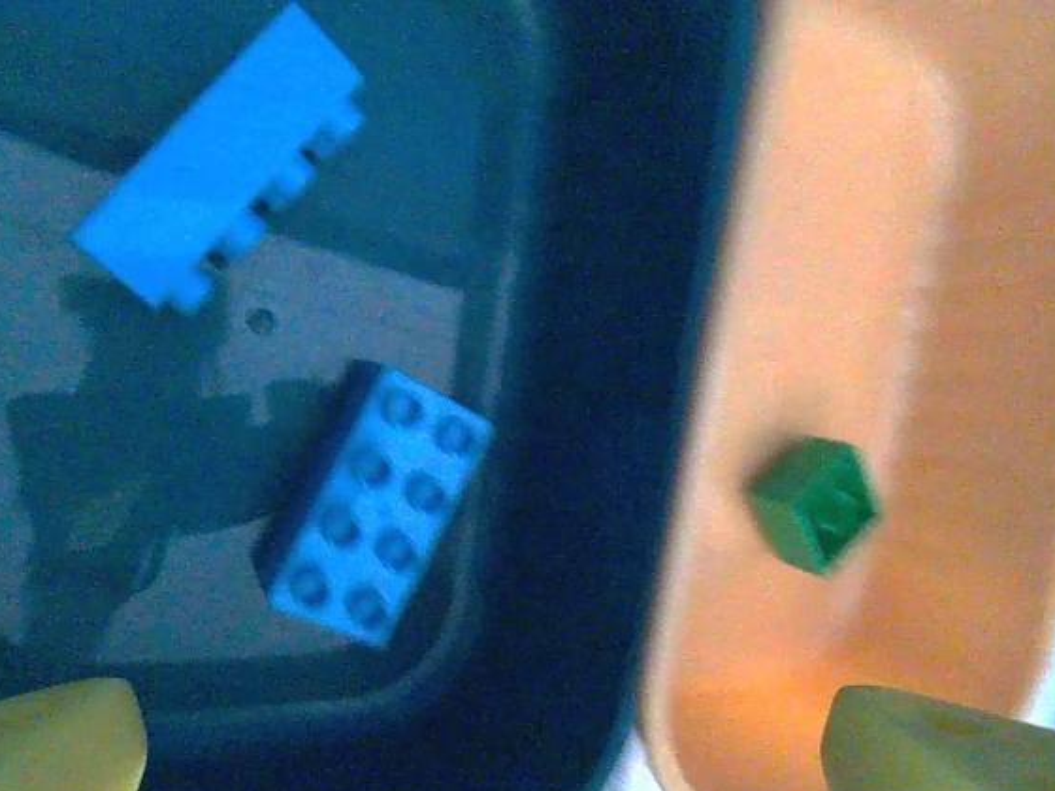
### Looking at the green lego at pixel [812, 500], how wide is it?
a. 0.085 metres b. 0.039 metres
b. 0.039 metres

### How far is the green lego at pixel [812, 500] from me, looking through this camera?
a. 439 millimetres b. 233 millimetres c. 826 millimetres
b. 233 millimetres

